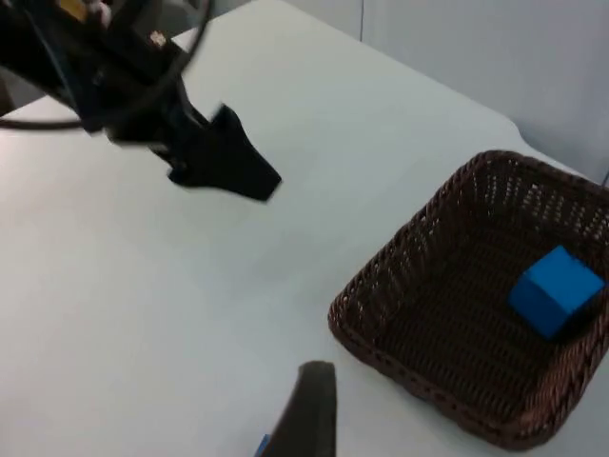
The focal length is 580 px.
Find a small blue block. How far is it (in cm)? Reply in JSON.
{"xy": [559, 285], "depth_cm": 49.3}
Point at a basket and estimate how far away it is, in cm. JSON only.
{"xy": [425, 316], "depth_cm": 54.1}
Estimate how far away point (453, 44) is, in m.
0.74
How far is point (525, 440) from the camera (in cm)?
40.5
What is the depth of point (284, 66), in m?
0.84
